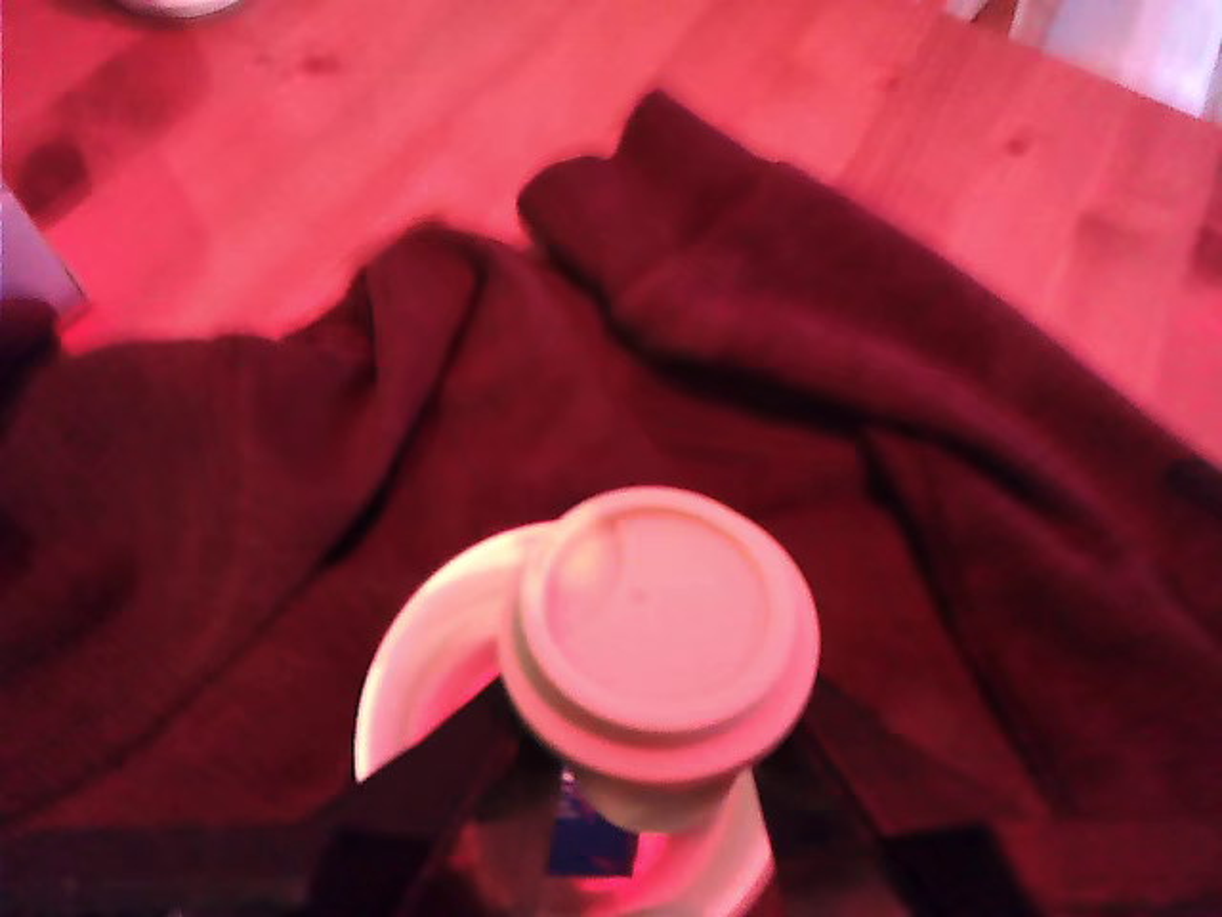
Q1. Quick one: is the cup at pixel 659,631 under 20 mm wide? Write 1 for yes and 0 for no.
A1. 0

Q2. What is the depth value of the cup at pixel 659,631? In mm, please.
A2. 97

